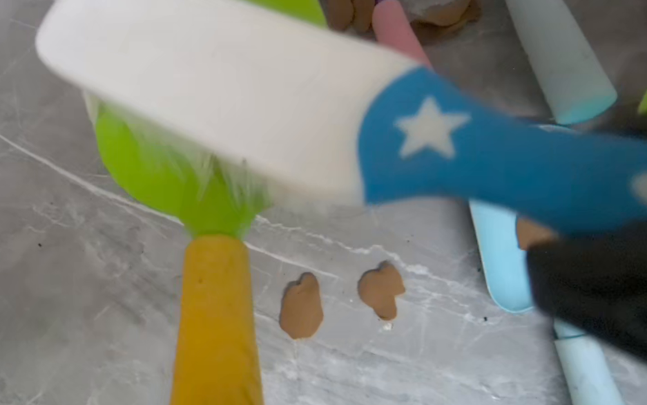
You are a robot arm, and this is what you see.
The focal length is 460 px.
What's the z-distance of the hand trowel at 210,339 from the camera (millimetres)? No need to be exact. Say it as you would aloud.

Ninety-three millimetres

How far is the point at 30,115 from me, looking through this camera (millimetres)? No need to be exact. Say it as you would aloud.

Two hundred seventy-four millimetres

Of the two, the point at 52,115 and the point at 167,94, which one is farther back?

The point at 52,115

what depth is the point at 285,119 at
I need it in millimetres. No need to be exact. Say it as you would aloud.

Ninety-seven millimetres

Which of the point at 197,328 and the point at 26,186 is at the front, depth-wise?

The point at 197,328

